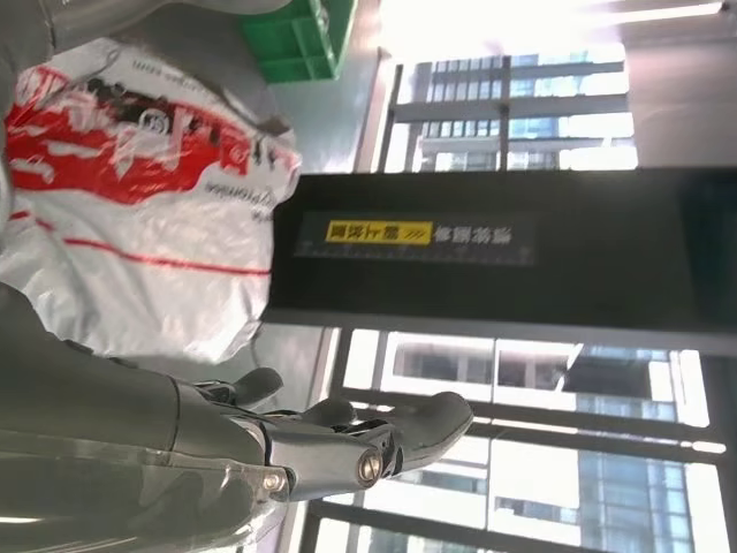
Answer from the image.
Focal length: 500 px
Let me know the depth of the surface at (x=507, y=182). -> 11.1 inches
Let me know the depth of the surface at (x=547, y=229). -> 10.4 inches
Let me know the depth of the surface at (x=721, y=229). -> 9.6 inches
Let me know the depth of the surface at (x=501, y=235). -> 10.6 inches
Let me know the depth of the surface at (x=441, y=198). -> 11.3 inches
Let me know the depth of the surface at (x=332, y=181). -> 12.3 inches
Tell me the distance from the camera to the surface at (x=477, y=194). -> 11.2 inches
